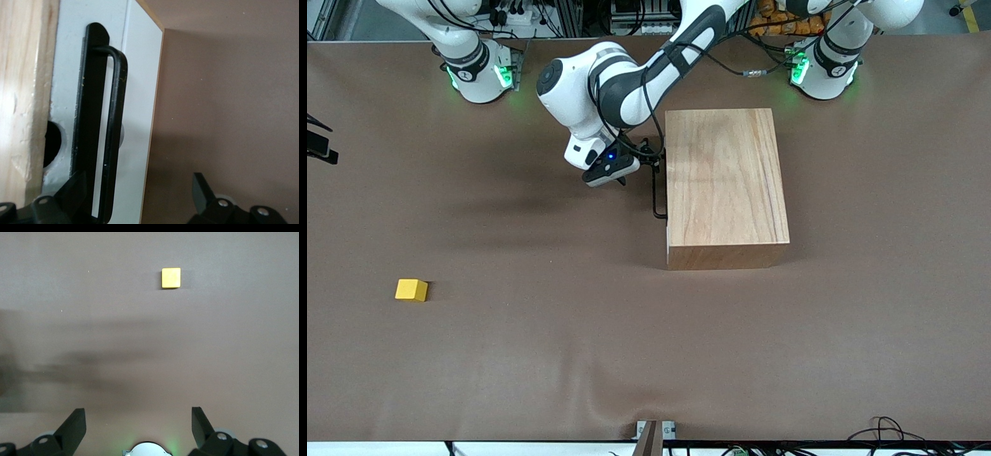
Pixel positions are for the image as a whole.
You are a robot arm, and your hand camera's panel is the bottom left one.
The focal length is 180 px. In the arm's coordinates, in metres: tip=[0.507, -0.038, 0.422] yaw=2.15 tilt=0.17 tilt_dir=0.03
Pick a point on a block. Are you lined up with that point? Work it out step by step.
Block: pixel (171, 278)
Going straight down, the gripper lands at: (157, 329)
Error right in the image ≈ 0.039 m
Error up in the image ≈ 0.148 m
Image right, in the arm's axes = (cos(yaw), sin(yaw)) = (cos(2.15), sin(2.15)) = (-0.547, 0.837)
Image up, in the arm's axes = (-sin(yaw), cos(yaw)) = (-0.837, -0.547)
Move = error right × image right + error up × image up = 0.039 × (-0.547, 0.837) + 0.148 × (-0.837, -0.547) = (-0.145, -0.048) m
Target = tip + move = (0.507, -0.038) + (-0.145, -0.048) = (0.362, -0.086) m
Distance to move = √((-0.145)² + (-0.048)²) = 0.153 m
Lined up (within 0.02 m)? 0.153 ≥ 0.02, so no
